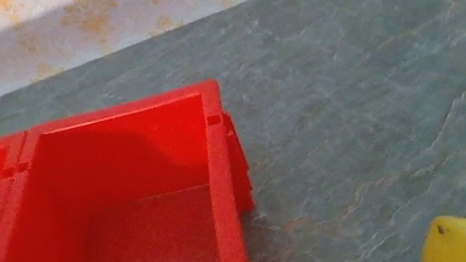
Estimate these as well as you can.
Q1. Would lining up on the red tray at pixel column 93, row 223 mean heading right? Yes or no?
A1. No

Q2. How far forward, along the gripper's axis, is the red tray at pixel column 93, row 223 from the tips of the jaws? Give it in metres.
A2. 0.166

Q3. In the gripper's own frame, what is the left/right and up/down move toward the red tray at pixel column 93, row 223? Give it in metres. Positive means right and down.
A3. (-0.062, 0.161)

